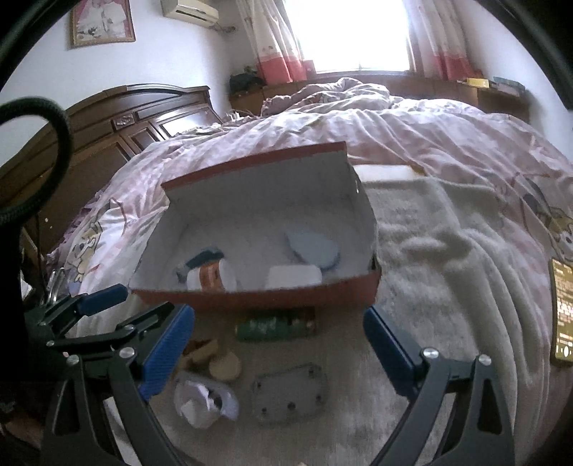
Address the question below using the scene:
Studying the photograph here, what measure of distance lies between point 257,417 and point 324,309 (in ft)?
0.385

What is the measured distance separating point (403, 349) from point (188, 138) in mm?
970

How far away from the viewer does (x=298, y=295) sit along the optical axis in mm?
174

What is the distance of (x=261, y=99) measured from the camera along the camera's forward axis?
2.004 metres

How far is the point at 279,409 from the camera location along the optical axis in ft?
0.470

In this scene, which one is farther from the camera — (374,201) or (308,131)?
(308,131)

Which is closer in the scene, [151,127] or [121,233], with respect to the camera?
[121,233]

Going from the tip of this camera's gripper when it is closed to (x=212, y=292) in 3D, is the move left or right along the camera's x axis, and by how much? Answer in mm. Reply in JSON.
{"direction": "left", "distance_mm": 57}

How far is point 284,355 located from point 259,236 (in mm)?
156

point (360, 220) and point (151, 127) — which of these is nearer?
point (360, 220)

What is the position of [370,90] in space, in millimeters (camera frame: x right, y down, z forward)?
(464, -767, 822)

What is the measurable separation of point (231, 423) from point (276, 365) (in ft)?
0.232

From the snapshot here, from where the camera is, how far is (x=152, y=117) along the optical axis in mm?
1104

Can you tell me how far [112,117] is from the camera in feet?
2.709

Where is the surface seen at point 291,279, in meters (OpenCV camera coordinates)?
(0.014, 0.032, 0.205)

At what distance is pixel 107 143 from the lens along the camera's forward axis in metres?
0.788

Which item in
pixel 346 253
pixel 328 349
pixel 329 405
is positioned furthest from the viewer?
pixel 346 253

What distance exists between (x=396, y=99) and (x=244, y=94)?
5.519ft

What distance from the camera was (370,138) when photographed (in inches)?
15.21

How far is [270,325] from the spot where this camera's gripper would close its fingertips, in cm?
7.2

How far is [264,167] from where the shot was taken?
0.269 metres

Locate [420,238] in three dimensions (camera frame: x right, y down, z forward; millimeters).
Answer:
(167, -7, 215)

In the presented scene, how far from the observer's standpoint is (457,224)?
0.627ft

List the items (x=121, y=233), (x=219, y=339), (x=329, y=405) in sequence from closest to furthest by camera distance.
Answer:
(x=329, y=405) < (x=219, y=339) < (x=121, y=233)

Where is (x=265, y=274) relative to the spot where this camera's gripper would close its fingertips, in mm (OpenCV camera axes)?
(-14, -4, 112)

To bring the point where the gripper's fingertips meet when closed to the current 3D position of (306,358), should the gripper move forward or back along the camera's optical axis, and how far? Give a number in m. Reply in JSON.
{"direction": "forward", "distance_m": 0.042}

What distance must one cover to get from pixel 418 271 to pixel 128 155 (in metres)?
1.264
